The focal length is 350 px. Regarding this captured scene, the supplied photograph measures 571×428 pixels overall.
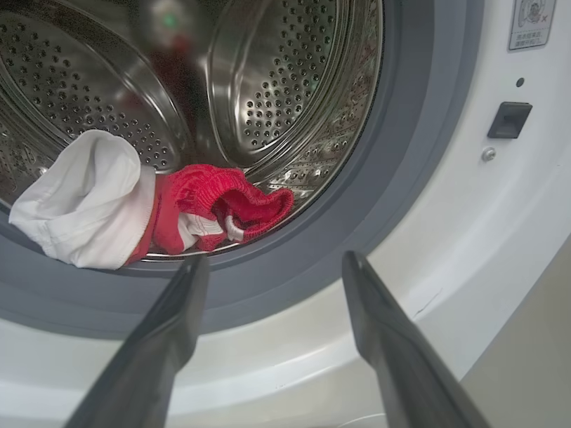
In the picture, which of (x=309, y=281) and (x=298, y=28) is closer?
(x=309, y=281)

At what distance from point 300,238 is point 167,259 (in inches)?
4.47

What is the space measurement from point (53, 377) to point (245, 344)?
143 millimetres

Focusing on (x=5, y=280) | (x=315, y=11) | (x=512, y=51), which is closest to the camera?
(x=512, y=51)

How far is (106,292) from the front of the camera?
0.243 meters

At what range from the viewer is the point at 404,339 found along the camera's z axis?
0.072 meters

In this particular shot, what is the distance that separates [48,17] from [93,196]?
282 mm

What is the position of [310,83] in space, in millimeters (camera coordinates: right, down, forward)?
(35, -190, 494)

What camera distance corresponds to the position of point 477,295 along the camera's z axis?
10.79 inches

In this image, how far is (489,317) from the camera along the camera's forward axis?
0.303 metres

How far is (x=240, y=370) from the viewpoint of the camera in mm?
292

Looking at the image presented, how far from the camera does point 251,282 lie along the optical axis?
0.254m

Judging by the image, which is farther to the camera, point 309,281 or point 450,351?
point 450,351

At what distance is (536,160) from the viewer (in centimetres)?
21.3

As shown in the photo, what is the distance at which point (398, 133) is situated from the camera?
0.198 metres

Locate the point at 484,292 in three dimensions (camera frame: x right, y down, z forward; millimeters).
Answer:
(157, 62, 275)

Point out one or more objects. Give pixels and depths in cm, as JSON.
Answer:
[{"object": "perforated steel drum", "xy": [275, 68], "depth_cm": 46.5}]

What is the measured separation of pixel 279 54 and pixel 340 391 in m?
0.407
